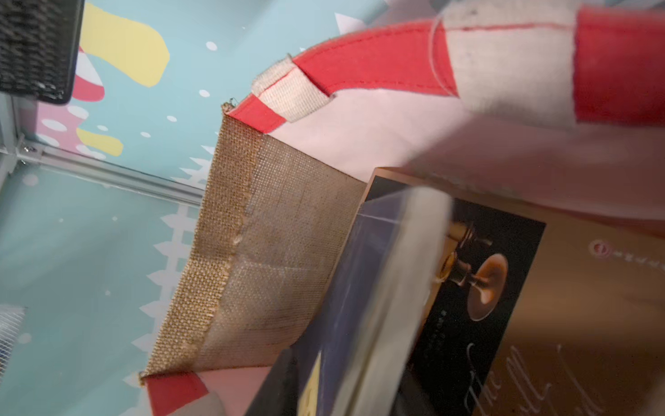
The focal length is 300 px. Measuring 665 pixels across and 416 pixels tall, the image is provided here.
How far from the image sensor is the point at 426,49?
10.5 cm

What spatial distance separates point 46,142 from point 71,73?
22.29 inches

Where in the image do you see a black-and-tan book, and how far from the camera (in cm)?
[549, 335], 14.5 cm

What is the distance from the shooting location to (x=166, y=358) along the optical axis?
20.2cm

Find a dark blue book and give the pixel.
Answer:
(366,289)

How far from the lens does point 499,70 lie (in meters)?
0.087

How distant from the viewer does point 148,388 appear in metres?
0.195

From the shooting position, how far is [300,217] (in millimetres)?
256

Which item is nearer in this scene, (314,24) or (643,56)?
(643,56)

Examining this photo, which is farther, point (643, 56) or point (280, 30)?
point (280, 30)

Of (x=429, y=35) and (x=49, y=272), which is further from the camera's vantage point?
(x=49, y=272)

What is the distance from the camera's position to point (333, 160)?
260 mm

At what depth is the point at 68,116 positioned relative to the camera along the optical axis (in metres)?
0.502

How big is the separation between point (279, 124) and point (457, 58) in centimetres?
14.1

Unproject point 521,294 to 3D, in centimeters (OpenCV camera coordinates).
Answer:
(10.1, 4.2, 15.9)

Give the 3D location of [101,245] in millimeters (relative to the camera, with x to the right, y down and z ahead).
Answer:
(-458, 68, 621)

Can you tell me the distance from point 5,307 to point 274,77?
19.73 inches

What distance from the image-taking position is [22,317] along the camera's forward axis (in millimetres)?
423

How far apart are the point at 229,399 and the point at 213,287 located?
6.6 centimetres
